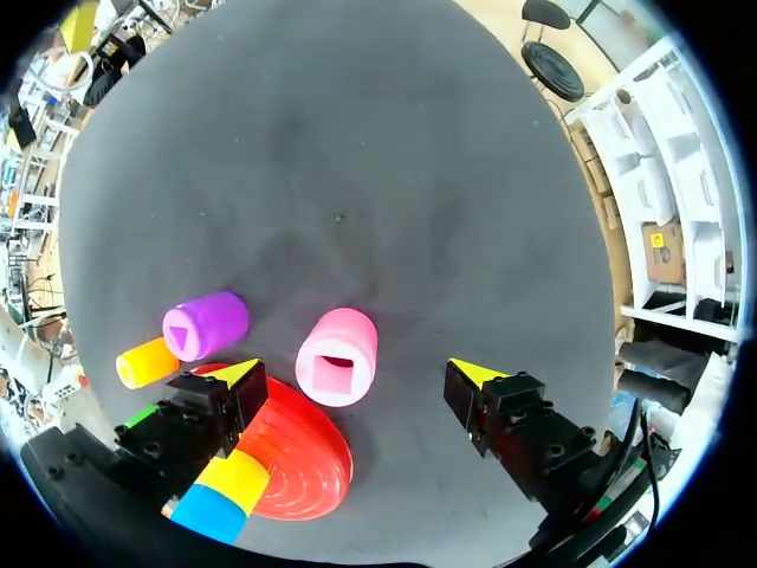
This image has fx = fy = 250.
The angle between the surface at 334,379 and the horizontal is 21°.
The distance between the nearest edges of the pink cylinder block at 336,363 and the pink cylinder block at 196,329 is 51 millimetres.
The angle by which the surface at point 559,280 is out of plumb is 90°.
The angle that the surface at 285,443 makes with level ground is 4°.
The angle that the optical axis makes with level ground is 86°.
